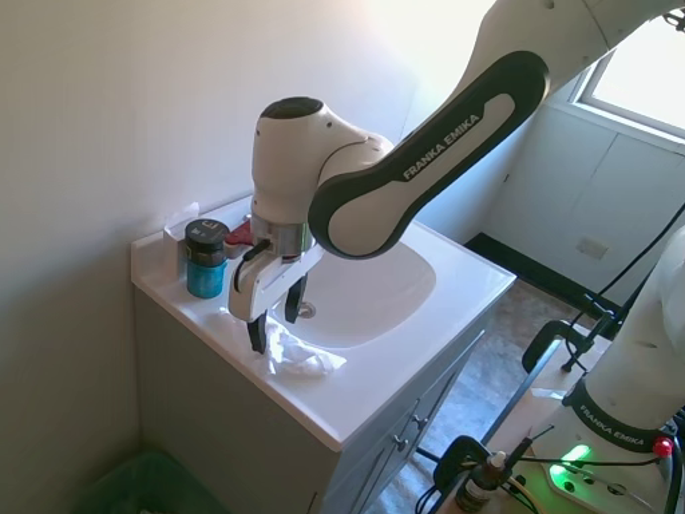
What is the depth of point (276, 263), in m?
0.683
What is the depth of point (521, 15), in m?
0.468
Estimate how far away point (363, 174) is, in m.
0.527
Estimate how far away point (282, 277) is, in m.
0.719
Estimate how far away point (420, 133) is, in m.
0.498
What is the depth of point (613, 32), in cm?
46.0
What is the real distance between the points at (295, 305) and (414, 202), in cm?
32.6
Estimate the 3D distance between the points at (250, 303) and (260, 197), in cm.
13.1
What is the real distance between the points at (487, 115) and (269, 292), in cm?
33.1
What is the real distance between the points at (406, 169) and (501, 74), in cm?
11.0
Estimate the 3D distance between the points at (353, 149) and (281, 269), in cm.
18.7
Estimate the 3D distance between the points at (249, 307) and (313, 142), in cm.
21.2
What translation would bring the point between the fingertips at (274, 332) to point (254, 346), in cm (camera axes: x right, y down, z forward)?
-3.0, 1.9, -3.3
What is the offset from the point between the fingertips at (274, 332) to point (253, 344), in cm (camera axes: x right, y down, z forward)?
-3.2, 1.7, -3.4
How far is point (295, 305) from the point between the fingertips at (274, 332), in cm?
5.2
